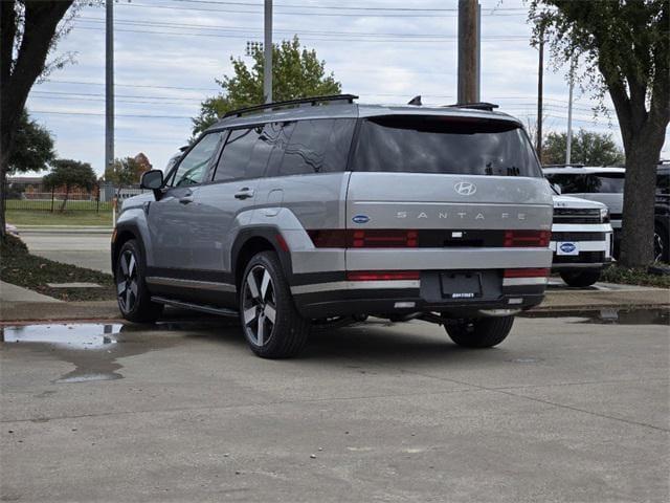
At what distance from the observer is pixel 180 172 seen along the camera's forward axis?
10523mm

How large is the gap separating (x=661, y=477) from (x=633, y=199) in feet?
46.4

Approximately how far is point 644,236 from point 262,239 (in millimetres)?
11644

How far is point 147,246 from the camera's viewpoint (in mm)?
10695

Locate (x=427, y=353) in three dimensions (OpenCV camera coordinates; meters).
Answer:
(0.85, 0.93, 9.27)

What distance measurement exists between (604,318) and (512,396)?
5943 mm

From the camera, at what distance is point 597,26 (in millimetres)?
17094

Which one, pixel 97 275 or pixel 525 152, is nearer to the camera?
pixel 525 152

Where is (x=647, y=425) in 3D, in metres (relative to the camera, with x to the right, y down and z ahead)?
(1.91, 1.07, 6.20)

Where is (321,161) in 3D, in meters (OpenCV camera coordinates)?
(-0.11, -0.73, 8.32)

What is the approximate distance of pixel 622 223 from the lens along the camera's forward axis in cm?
1897

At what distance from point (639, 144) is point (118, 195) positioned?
38.5 meters

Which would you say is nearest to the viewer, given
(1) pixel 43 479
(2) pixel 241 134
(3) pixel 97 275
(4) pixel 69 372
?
(1) pixel 43 479

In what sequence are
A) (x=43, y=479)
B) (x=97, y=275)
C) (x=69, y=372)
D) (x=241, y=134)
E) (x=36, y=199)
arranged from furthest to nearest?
1. (x=36, y=199)
2. (x=97, y=275)
3. (x=241, y=134)
4. (x=69, y=372)
5. (x=43, y=479)

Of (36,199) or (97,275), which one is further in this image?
(36,199)

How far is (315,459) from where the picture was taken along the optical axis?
5309mm

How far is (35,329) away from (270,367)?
10.5 ft

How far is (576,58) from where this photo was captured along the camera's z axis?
18.0 m

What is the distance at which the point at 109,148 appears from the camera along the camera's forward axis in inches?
2176

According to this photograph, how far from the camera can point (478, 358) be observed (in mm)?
8977

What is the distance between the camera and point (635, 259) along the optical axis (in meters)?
18.6

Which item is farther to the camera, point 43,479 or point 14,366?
point 14,366

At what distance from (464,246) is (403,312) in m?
0.76
